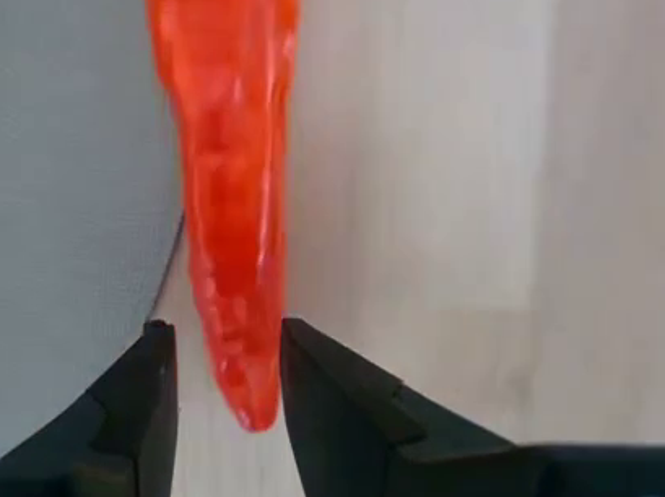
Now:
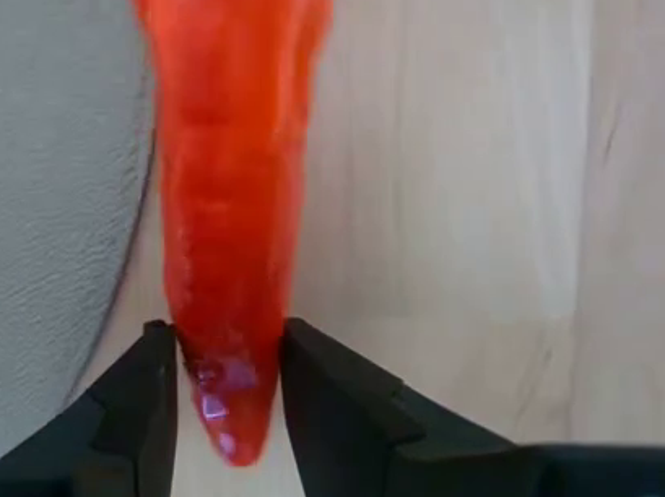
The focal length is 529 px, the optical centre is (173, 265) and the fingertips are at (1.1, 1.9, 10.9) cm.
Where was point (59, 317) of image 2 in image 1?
[120, 301]
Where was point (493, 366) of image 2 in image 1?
[461, 354]
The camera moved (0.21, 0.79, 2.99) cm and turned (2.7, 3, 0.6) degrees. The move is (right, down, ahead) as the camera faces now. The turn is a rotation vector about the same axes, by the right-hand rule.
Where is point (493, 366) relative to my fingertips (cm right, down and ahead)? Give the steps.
Match in image 1: (461, 354)
Lens distortion: small
With the camera's turn undone = (461, 354) rotated by (-2.7, -3, -0.6) degrees = (429, 374)
Shift in x = 429 − 493 = -64 px
Pixels from centre = 429 − 173 = 256 px
Depth = (focal length × move right − pixels from centre × move ahead) / shift = (529 × 0.21 − 256 × 2.99) / (-64) = (111.09 − 765.44) / (-64) = -654.35 / (-64) = 10.2 cm
Right of the camera = (x − centre x) × depth / focal length = (493 − 173) × 10.2 / 529 = 6.2 cm
Down from the camera = (y − centre y) × depth / focal length = (366 − 265) × 10.2 / 529 = 1.9 cm
From the fingertips = (right, down, depth) − fingertips = (6.2, 1.9, 10.2) − (1.1, 1.9, 10.9) = (5.1, 0.0, -0.7) cm
Would the fingertips close on that exact spot? no
